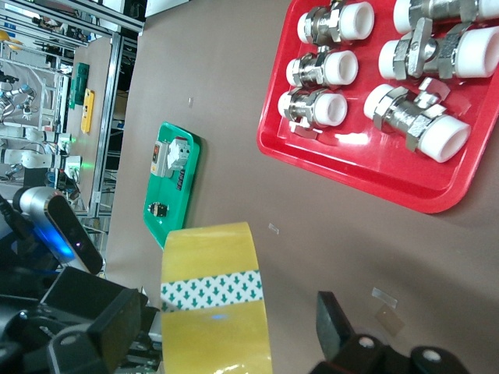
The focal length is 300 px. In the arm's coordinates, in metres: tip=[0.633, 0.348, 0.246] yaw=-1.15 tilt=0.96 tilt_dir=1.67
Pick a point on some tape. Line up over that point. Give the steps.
Tape: pixel (214, 307)
Going straight down, the gripper lands at: (231, 298)
Offset right in the image ≈ -0.005 m
Offset up in the image ≈ -0.004 m
Image right, in the arm's axes = (cos(yaw), sin(yaw)) = (cos(-1.15), sin(-1.15)) = (0.408, -0.913)
Image up, in the arm's axes = (-sin(yaw), cos(yaw)) = (0.913, 0.408)
Move = offset right · image right + offset up · image up = -0.005 · (0.408, -0.913) + (-0.004) · (0.913, 0.408) = (-0.006, 0.003) m
New position = tip + move = (0.633, 0.348) + (-0.006, 0.003) = (0.627, 0.351) m
Distance to move = √((-0.006)² + 0.003²) = 0.007 m
Lined up already (within 0.02 m)? 0.007 < 0.02, so yes
